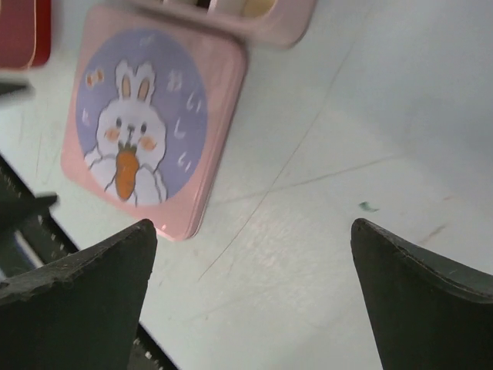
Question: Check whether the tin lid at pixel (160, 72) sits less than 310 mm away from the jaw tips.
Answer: Yes

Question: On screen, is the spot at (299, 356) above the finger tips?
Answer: No

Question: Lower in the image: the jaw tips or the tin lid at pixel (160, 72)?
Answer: The jaw tips

